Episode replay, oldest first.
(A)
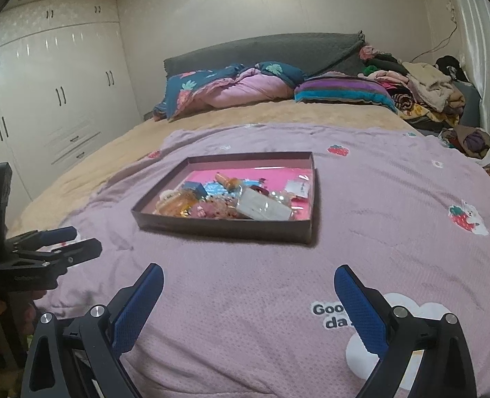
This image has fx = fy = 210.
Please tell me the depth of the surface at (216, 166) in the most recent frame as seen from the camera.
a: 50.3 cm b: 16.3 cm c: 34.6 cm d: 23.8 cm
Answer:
a
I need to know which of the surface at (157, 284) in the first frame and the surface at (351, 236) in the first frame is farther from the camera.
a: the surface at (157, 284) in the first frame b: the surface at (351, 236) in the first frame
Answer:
b
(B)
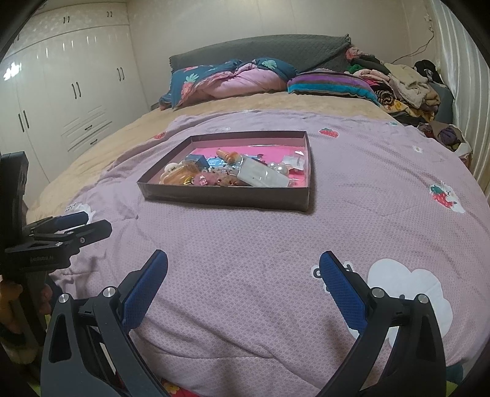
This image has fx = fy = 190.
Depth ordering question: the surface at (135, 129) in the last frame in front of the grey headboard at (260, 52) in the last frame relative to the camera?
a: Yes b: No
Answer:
a
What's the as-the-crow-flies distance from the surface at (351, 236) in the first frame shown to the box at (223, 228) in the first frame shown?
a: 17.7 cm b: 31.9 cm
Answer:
a
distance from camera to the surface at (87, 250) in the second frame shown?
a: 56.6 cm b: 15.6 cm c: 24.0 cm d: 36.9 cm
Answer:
c
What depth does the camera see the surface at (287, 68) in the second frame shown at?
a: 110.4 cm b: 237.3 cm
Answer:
a
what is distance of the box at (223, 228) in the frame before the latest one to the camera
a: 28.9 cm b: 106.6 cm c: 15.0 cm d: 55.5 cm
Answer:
a
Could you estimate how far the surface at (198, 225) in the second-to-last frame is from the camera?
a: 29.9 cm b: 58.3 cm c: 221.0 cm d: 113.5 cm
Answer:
a
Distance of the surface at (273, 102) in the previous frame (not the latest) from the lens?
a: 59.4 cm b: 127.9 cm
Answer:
b
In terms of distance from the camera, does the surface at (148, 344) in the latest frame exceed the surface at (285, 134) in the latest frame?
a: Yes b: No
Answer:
b
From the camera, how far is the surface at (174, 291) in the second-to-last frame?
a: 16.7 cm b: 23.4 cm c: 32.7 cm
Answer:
b
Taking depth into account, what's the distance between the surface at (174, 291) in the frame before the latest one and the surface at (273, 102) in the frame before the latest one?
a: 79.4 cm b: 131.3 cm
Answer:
b
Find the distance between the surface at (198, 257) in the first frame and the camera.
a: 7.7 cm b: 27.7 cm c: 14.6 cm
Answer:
b
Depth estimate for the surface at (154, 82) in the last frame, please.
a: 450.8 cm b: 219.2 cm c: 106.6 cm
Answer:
b
